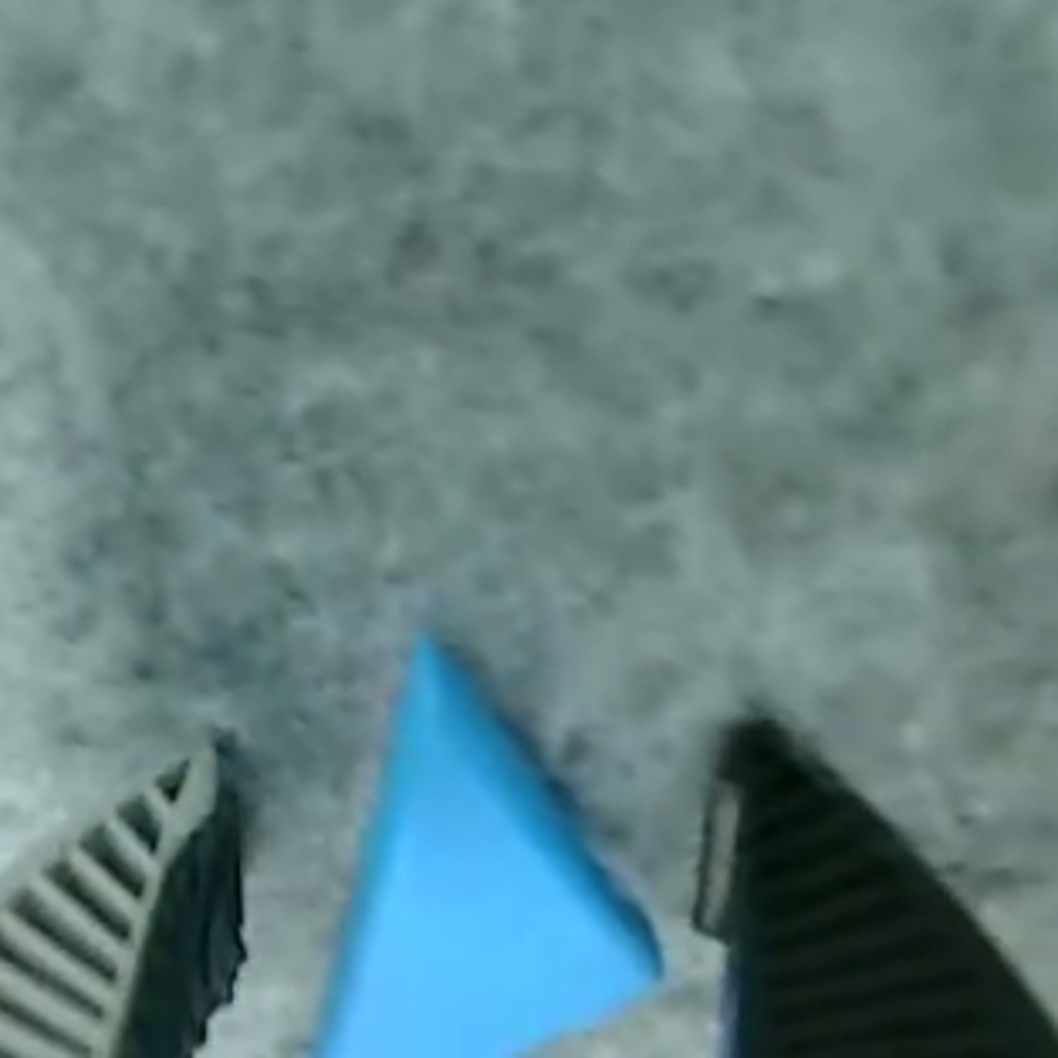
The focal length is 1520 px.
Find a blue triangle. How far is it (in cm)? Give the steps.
Pixel: (491, 941)
Endpoints: (355, 895), (657, 970)
Size in pixels = sqrt((657 - 355)^2 + (970 - 895)^2) = 311 px
Actual size: about 2.5 cm
Distance = focal length * actual size / size in pixels = 1520 * 2.5 / 311 = 12.2 cm
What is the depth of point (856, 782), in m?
0.121
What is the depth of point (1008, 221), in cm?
9.7
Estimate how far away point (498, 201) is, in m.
0.094
